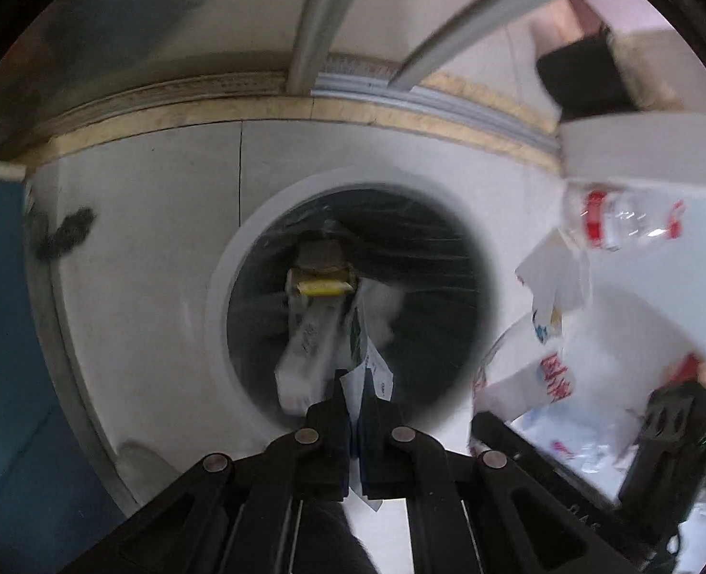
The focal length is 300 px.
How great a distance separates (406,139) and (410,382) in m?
0.40

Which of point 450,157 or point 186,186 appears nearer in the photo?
point 186,186

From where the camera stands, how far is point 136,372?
39.8cm

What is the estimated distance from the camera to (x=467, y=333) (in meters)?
0.28

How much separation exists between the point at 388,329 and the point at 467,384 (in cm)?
12.3

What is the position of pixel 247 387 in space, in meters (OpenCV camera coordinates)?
(-0.084, 0.080, 0.212)

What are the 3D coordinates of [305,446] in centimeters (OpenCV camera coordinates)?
(-1.3, 4.5, 7.3)

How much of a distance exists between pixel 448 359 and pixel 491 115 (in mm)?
530

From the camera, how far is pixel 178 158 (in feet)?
1.18

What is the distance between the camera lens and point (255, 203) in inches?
16.23

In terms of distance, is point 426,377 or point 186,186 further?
point 186,186

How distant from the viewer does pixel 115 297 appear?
36.5 centimetres

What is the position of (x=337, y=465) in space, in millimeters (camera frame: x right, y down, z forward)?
(-4, 50, 70)

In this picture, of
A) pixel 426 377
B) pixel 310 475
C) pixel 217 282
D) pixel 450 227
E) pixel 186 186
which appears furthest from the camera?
pixel 186 186

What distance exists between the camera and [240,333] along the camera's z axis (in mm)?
217

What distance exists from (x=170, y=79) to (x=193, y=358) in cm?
45.3

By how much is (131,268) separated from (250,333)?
30.7 cm

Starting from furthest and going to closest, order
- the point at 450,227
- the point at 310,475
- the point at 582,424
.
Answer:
the point at 582,424 > the point at 450,227 > the point at 310,475

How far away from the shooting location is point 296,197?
18.0 cm

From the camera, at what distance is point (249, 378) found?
0.22m

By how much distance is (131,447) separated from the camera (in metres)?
0.41

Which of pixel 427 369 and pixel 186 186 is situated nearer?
pixel 427 369

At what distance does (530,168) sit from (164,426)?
3.167ft
